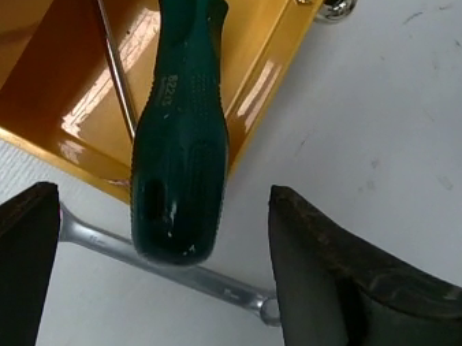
<question>How far should I advance the hand so its fingertips are level with the green-handled screwdriver at (x=181, y=144) (centimetres)?</question>
<answer>About 1.8 centimetres</answer>
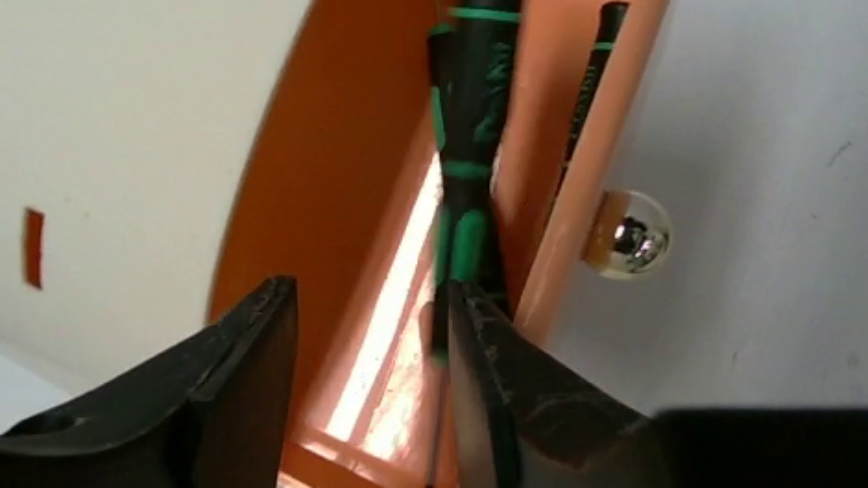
<question>How far should I advance the hand so its fingertips are level with the shiny round knob at (x=628, y=241) (centimetres)?</question>
<answer>About 2.5 centimetres</answer>
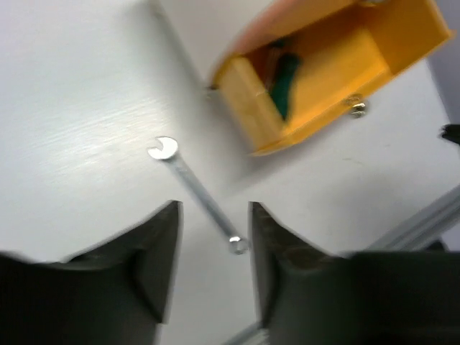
<question>How far should I advance the hand so its fingertips are level with the drawer at (x=355, y=49) (centimetres)?</question>
<answer>About 24.5 centimetres</answer>
